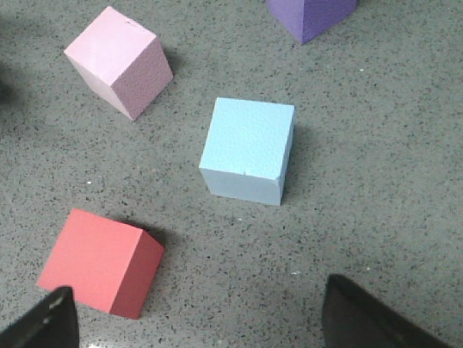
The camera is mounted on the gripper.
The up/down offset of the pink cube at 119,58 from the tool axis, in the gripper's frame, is 5.4 cm up.
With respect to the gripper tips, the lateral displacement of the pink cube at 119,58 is 7.0 cm left.
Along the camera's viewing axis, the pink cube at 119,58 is 36.0 cm out.
